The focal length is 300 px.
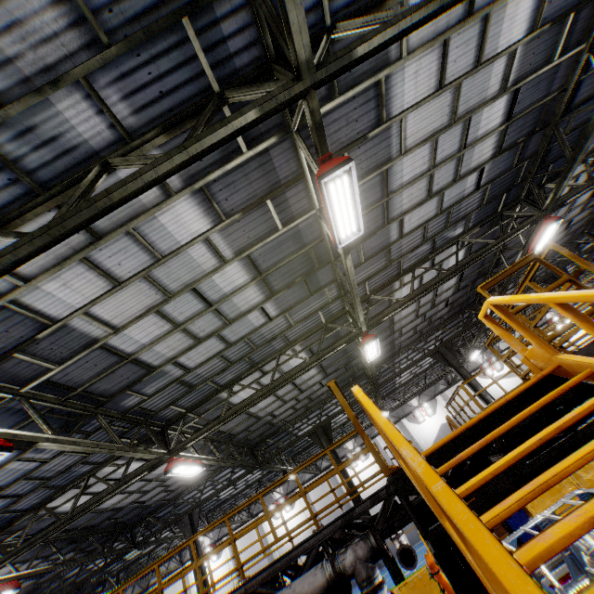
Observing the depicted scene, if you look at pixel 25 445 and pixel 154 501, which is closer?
pixel 25 445

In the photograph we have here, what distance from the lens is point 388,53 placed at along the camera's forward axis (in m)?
5.12

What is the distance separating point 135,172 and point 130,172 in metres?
1.09

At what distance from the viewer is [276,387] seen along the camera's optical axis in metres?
9.76

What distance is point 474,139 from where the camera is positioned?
7.66 metres

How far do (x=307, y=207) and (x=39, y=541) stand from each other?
1311cm

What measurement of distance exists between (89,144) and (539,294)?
19.2 ft

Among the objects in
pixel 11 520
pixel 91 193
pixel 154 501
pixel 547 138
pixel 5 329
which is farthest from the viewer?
pixel 154 501

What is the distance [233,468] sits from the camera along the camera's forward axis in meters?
16.1

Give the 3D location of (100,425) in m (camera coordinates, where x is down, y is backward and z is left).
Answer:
(3.45, -7.97, 5.27)

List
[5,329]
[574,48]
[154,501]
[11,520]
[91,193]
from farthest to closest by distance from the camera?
[154,501] → [11,520] → [574,48] → [5,329] → [91,193]

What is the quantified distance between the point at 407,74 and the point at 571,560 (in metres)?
11.8

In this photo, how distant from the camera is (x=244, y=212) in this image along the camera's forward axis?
588 centimetres

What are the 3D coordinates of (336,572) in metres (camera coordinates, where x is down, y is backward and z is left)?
(5.39, -5.81, -0.77)

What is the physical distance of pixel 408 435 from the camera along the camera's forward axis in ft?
91.0

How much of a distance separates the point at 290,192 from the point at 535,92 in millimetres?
7018

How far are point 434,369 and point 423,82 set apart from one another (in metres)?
24.0

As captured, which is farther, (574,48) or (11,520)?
(11,520)

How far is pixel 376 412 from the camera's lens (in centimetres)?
282

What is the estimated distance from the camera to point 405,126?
20.6ft

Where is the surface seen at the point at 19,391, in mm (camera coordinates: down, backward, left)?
(2008, -6332, 5926)

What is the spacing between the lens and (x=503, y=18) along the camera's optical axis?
18.6ft

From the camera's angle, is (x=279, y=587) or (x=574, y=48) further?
(x=574, y=48)
